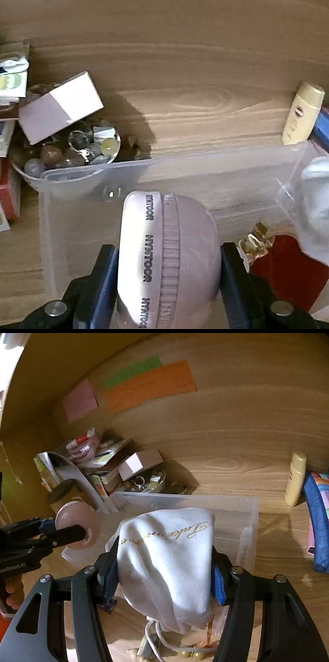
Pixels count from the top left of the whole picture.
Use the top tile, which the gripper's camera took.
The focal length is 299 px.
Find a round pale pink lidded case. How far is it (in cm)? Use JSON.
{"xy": [168, 266], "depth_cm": 9.3}
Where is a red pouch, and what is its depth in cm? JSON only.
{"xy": [291, 275], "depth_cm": 22.5}
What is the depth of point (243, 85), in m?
0.368
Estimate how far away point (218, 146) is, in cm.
40.7
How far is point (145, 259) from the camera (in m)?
0.093
